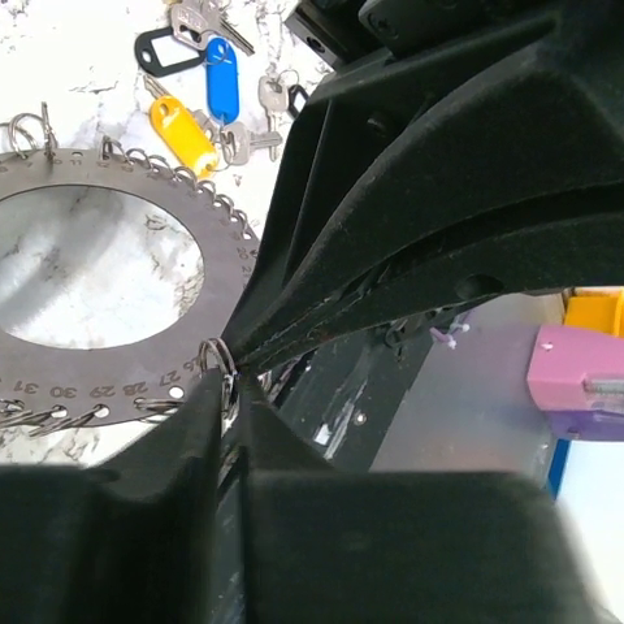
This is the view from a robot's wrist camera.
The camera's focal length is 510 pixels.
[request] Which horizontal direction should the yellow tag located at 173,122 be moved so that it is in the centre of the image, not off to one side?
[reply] right
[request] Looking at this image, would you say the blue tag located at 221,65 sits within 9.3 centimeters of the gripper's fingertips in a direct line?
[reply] no
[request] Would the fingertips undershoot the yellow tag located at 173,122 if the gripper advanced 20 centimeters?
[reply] no
